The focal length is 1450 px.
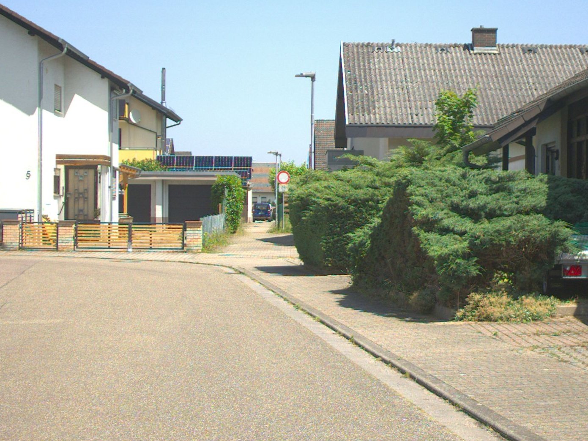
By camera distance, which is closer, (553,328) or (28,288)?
(553,328)

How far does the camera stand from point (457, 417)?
426 inches

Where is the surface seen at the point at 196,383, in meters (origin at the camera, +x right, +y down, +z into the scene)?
(-0.82, 1.37, 12.21)

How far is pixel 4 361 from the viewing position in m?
13.9

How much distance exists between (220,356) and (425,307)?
572cm

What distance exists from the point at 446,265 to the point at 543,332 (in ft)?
7.80

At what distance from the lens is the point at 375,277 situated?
81.9 ft

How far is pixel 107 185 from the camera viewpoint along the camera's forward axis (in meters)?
50.8

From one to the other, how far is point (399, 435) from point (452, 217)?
980cm

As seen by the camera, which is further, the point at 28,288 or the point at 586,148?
the point at 586,148

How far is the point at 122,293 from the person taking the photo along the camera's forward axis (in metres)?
23.5

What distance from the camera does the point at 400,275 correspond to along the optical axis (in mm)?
22490

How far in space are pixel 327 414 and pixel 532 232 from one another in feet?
26.2

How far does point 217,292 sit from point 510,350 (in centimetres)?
1002

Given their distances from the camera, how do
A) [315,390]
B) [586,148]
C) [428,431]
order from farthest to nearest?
[586,148]
[315,390]
[428,431]

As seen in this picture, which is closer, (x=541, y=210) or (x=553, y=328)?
(x=553, y=328)

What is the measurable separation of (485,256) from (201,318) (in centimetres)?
378

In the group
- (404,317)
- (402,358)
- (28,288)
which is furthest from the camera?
(28,288)

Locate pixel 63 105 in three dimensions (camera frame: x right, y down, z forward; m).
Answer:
(-7.54, -3.72, 47.56)

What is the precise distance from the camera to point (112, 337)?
638 inches

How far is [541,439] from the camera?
9516 mm

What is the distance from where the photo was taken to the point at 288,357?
14.5m

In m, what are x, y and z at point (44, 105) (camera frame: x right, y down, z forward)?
(-7.81, -3.58, 45.53)
